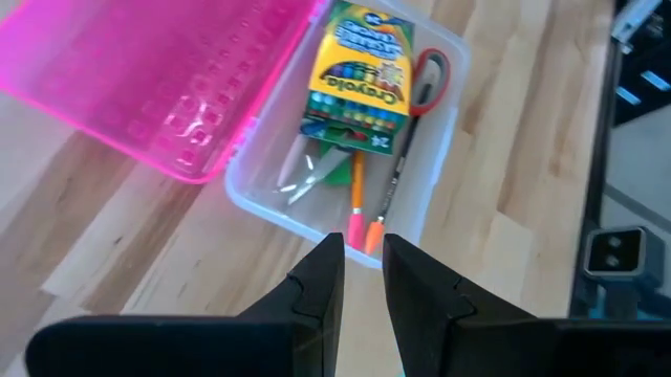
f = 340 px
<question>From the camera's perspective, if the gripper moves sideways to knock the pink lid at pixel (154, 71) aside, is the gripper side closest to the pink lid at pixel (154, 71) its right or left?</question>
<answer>Left.</answer>
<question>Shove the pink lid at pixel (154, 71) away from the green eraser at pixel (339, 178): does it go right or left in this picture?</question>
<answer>Left.</answer>
